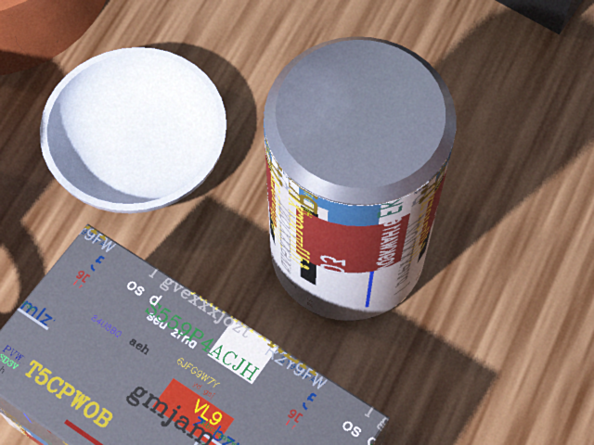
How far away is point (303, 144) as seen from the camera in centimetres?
40.0

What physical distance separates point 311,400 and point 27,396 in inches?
3.90

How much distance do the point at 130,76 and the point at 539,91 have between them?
0.616ft

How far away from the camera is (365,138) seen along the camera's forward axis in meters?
0.401

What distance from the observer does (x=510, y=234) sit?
520 millimetres

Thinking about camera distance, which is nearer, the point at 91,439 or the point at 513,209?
the point at 91,439

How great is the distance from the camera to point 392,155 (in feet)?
1.306

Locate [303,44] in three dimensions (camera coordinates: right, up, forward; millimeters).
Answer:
(3, 84, 560)

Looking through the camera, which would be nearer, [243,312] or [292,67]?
[292,67]

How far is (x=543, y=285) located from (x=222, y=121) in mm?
155

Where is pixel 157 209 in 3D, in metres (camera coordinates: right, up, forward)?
(-0.059, 0.006, 0.505)

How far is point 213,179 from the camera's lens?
0.531 metres

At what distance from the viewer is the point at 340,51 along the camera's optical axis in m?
0.415

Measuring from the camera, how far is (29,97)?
21.60 inches

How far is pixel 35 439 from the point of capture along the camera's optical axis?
47.1 cm

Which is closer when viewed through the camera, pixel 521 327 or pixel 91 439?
pixel 91 439

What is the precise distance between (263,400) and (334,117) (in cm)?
10.1
